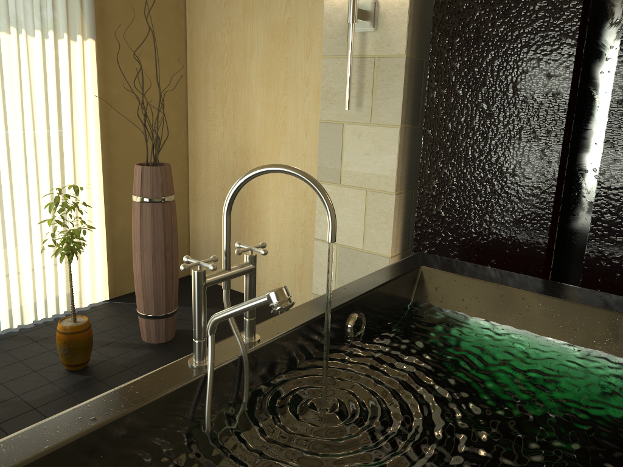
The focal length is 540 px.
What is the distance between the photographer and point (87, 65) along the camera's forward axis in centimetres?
311

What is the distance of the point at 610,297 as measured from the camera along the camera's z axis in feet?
5.81

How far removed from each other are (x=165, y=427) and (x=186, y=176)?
293 centimetres

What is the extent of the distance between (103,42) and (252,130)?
3.34 ft

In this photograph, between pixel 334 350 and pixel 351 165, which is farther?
pixel 351 165

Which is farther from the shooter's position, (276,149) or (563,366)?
(276,149)

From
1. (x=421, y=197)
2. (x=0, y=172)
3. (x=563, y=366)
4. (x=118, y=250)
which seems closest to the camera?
(x=563, y=366)

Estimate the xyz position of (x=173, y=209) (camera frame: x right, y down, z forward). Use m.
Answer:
(-0.73, -0.08, 2.85)

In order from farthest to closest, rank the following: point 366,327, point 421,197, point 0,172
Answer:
point 0,172, point 421,197, point 366,327

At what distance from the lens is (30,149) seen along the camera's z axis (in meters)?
2.94

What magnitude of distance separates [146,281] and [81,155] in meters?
0.91

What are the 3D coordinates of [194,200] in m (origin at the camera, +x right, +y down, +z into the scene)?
(-0.85, -0.18, 3.90)

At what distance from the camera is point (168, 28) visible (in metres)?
3.56

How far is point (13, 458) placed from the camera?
0.90 m

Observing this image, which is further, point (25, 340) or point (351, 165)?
point (25, 340)

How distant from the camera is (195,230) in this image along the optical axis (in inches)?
156

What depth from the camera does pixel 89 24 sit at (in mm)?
3088

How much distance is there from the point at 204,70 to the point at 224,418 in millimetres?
2866

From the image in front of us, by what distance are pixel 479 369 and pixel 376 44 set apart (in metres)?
1.57

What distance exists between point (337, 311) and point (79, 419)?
31.1 inches

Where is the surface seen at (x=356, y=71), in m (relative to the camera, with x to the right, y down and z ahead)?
(0.21, -0.73, 2.54)

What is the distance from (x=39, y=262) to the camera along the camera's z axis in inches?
122

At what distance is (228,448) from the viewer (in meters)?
1.13
